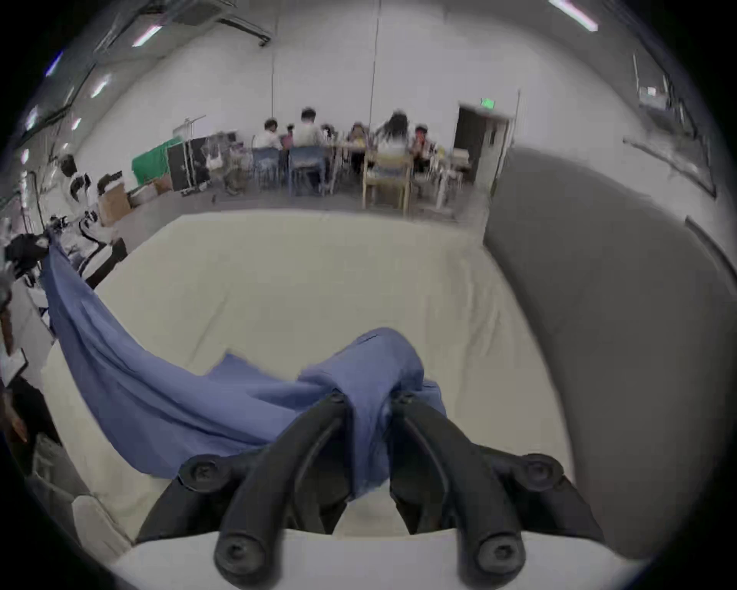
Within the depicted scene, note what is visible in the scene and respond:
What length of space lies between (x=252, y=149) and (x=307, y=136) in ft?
3.483

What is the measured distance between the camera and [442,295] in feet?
2.151

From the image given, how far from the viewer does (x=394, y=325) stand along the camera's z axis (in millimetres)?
554

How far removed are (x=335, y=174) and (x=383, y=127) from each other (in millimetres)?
1174

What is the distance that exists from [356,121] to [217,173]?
3.571 m

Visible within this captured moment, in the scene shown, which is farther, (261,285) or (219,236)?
(219,236)

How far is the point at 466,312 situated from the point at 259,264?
2.329ft

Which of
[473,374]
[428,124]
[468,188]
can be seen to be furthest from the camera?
[468,188]

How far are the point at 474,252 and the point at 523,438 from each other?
77.6cm

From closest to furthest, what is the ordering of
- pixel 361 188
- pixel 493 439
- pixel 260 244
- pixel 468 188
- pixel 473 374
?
1. pixel 493 439
2. pixel 473 374
3. pixel 260 244
4. pixel 361 188
5. pixel 468 188

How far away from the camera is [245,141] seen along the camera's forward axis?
459.2 cm

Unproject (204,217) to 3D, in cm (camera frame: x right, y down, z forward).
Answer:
(-106.2, -50.1, 109.6)

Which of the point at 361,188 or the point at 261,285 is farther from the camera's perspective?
the point at 361,188

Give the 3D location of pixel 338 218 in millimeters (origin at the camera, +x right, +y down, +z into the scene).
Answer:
(-152, -391, 1065)

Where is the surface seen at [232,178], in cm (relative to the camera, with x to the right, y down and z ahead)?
(-239.5, -205.0, 300.2)

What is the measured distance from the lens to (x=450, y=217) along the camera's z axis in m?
2.799

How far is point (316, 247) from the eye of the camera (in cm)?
81.8

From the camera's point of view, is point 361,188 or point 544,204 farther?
point 361,188

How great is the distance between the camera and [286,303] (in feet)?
1.916

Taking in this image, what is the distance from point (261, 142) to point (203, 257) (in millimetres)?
2852

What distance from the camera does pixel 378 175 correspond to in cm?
239.4

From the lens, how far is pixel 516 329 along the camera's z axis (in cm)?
56.3

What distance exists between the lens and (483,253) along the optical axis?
905 millimetres
